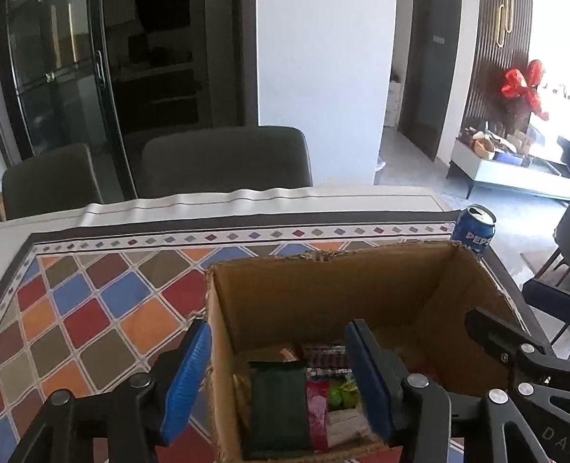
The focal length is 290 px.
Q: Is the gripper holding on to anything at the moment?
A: No, its fingers are open over the box and nothing is held between them.
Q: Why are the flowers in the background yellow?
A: The flowers in the background are actually red, not yellow.
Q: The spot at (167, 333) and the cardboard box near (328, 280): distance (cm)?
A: 22.1
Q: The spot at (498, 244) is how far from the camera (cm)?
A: 160.3
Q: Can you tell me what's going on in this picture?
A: Black gripper fingers reach toward an open cardboard box of assorted items on a table with a colourful diamond pattern, with dark chairs and a room behind it.
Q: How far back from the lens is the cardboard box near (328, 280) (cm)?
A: 23.9
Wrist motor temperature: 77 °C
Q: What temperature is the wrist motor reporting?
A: 77 °C
